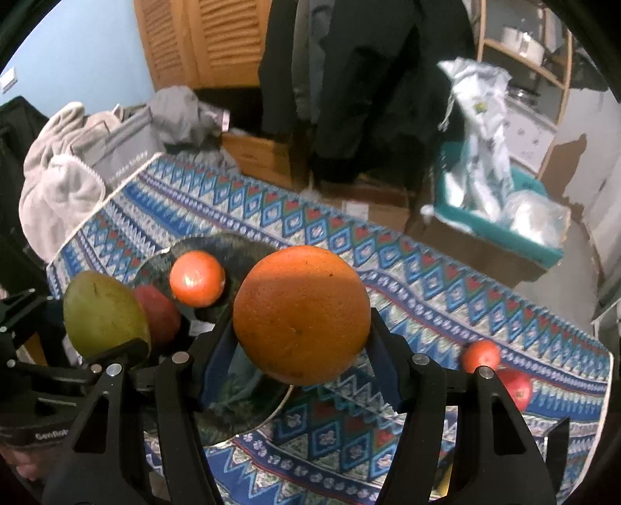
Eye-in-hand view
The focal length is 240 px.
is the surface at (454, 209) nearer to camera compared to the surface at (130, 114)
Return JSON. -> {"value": true}
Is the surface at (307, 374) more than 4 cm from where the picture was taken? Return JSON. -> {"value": true}
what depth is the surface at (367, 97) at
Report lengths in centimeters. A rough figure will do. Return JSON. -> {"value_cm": 42}
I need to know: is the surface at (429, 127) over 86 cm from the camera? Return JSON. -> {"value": false}
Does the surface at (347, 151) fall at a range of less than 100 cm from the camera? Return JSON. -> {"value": true}
